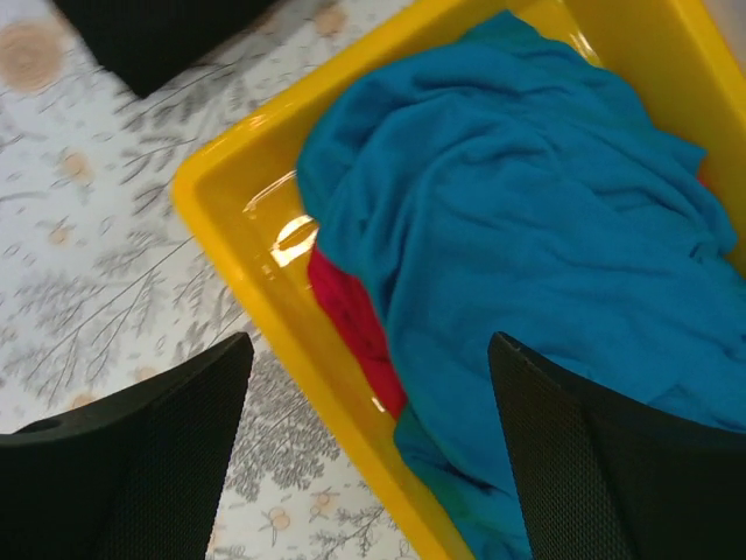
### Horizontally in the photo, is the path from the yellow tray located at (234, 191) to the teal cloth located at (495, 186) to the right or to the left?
Right.

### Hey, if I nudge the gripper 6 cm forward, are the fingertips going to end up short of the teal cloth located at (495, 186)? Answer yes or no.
Yes.

